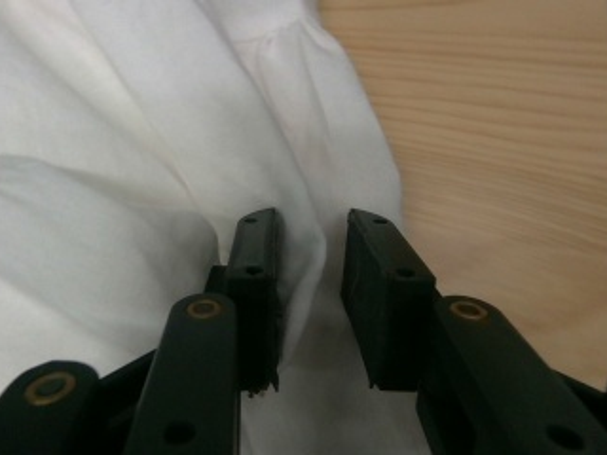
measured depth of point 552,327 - 4.5 inches
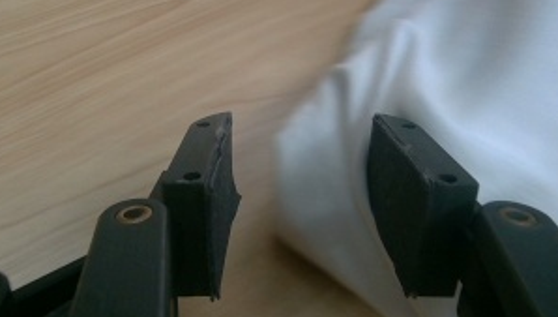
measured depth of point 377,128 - 4.2 inches
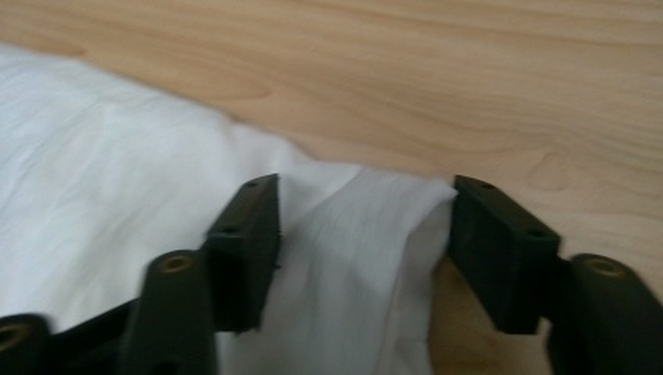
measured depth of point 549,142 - 4.5 inches
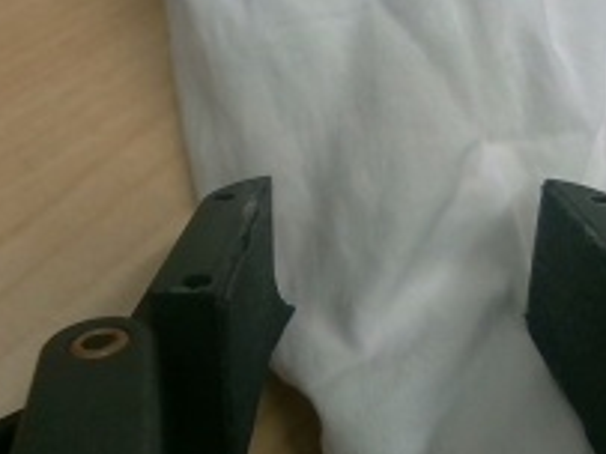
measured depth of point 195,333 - 2.9 inches
